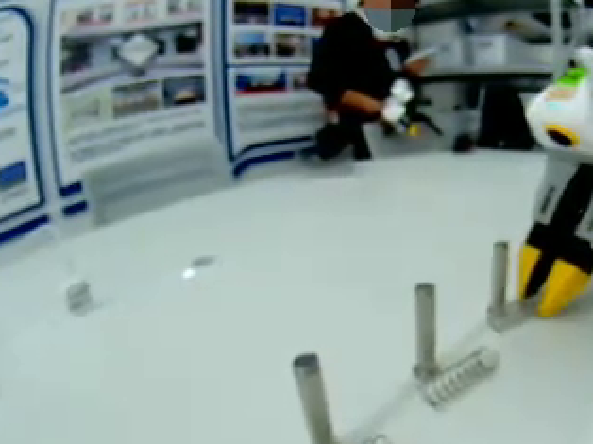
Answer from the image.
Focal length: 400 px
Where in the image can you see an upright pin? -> (x=312, y=407)
